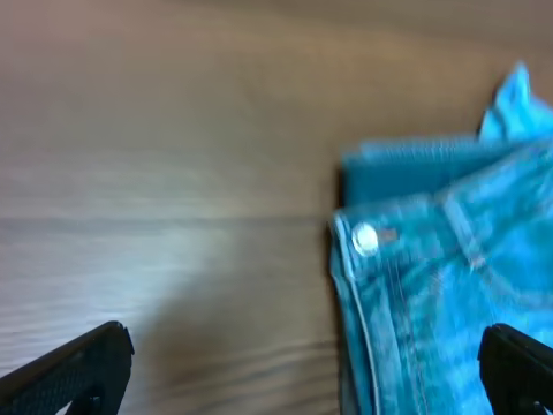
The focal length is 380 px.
- the metal button seen at (x=365, y=240) offset left or right of the fingertips: right by 4 cm
- the metal button seen at (x=365, y=240) forward separation from the jaw tips along the approach axis: 12 cm
- fingertip-to-jeans seen at (x=515, y=265) distance: 20 cm
